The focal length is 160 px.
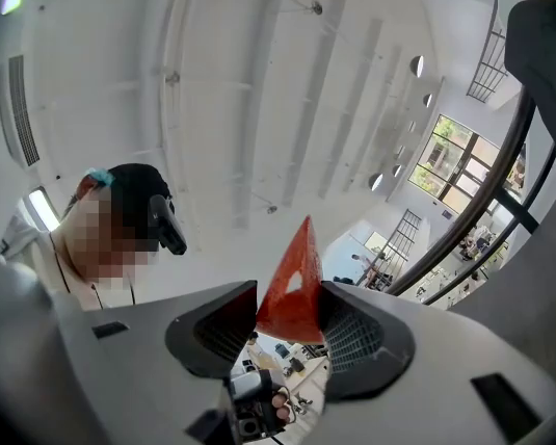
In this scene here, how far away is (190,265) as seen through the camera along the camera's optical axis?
2903 millimetres

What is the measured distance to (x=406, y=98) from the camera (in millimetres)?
3559

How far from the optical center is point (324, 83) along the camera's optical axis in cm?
229.8

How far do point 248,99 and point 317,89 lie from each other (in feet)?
5.060

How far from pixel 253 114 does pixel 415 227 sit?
267.56 inches

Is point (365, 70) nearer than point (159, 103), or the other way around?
point (159, 103)

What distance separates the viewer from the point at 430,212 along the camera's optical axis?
16.156 feet

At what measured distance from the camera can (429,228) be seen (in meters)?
4.779

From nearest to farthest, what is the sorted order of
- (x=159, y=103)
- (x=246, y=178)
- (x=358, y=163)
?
(x=159, y=103) < (x=246, y=178) < (x=358, y=163)

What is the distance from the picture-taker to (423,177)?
16.640ft

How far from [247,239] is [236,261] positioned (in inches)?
21.77

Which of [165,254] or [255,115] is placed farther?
[165,254]

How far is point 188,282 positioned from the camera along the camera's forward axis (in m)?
2.850

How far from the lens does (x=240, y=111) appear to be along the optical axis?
192.1 centimetres

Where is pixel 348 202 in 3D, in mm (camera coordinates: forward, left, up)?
(5459, -2632, 730)

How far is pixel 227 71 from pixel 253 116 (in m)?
0.749

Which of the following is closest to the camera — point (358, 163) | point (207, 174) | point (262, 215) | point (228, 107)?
point (228, 107)

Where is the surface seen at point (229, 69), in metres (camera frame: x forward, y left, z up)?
(1.415, 0.661, 1.912)

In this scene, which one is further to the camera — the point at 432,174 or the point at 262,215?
the point at 432,174

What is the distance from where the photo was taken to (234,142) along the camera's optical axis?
2.192 metres

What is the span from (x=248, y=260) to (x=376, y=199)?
612.1 cm

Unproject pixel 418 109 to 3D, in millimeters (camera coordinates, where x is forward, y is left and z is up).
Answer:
(3544, -5075, 3994)

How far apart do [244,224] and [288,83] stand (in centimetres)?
291.3
